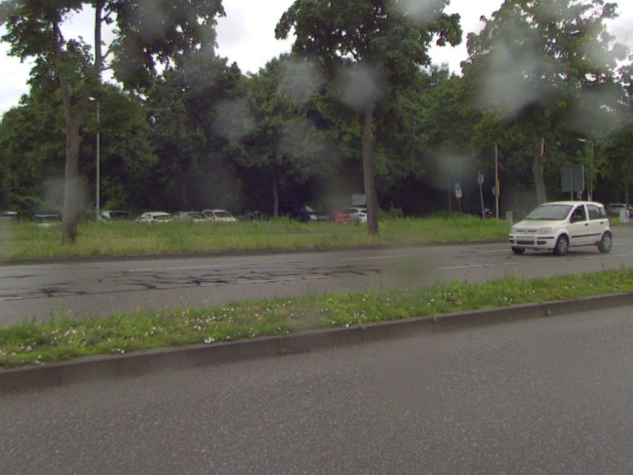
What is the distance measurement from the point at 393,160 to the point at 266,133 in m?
10.9

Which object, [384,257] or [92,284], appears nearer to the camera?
[92,284]

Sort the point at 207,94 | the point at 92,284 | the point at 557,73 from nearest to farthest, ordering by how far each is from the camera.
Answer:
the point at 92,284 < the point at 557,73 < the point at 207,94

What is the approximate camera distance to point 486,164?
2640 inches

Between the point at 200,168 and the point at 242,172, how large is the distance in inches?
291

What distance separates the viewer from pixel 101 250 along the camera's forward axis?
1689cm

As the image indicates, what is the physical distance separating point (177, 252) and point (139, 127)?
2333 centimetres

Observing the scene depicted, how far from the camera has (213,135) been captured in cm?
4461

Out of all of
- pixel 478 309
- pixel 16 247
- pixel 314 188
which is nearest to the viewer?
pixel 478 309

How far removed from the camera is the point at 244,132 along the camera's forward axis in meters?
44.7

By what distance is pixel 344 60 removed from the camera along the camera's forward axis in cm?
2467

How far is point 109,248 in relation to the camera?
17052 millimetres

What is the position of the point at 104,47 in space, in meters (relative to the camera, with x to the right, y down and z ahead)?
(-6.46, -5.53, 17.80)

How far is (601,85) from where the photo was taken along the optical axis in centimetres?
2899

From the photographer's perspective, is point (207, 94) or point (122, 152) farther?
point (207, 94)

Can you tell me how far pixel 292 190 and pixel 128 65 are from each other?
39.5 m

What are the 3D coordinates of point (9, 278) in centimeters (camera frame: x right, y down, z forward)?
(-571, 74, 1097)

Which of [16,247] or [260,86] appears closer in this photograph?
[16,247]

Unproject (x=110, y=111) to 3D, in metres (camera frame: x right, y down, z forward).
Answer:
(-6.33, -3.70, 18.10)

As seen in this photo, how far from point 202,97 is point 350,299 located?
132ft

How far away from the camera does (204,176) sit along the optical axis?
150ft

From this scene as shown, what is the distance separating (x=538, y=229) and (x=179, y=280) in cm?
1276

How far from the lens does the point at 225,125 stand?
145ft
